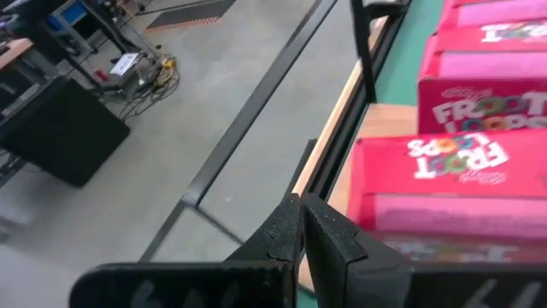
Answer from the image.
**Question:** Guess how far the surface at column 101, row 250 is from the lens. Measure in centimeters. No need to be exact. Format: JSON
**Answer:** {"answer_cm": 158}

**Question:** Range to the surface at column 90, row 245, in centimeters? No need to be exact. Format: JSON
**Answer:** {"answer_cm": 164}

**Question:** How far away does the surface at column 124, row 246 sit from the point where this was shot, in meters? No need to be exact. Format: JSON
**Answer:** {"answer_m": 1.53}

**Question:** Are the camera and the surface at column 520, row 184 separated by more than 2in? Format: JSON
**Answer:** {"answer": true}

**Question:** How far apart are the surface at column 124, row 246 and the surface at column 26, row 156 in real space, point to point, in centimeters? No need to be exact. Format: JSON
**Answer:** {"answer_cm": 97}

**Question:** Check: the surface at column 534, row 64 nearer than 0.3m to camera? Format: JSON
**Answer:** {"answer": true}

